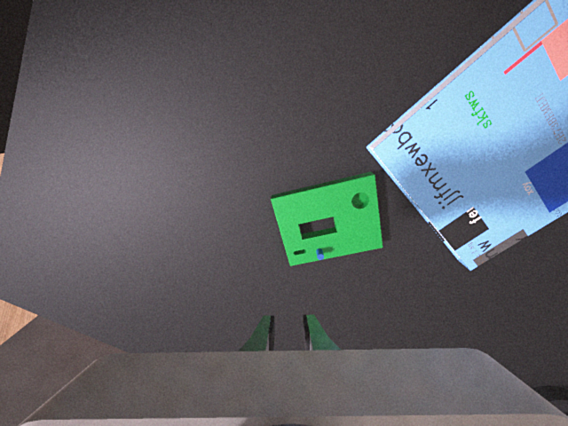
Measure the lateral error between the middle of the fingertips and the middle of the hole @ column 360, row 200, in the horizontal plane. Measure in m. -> 0.073
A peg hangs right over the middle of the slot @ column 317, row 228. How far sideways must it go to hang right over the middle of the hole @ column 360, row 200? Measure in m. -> 0.045
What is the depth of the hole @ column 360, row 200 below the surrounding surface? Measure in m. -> 0.009
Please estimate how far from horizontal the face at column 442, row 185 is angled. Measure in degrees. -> 0
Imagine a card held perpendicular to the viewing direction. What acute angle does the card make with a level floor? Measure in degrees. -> 23
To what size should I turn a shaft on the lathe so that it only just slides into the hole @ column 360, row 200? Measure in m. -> 0.016
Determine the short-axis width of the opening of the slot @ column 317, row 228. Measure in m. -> 0.017
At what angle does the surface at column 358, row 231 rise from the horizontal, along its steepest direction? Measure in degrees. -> 0
